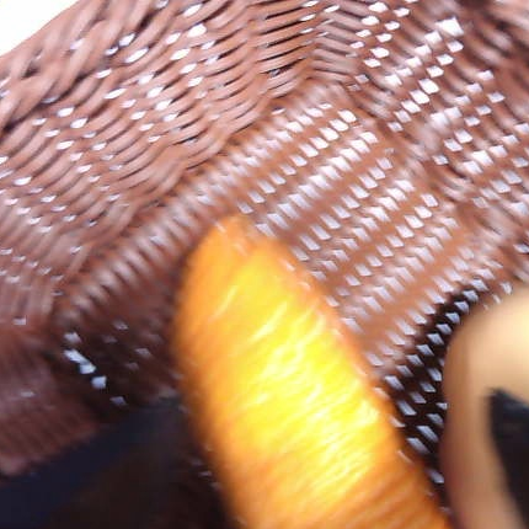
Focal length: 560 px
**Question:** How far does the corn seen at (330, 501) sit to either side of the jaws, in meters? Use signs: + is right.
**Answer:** -0.001

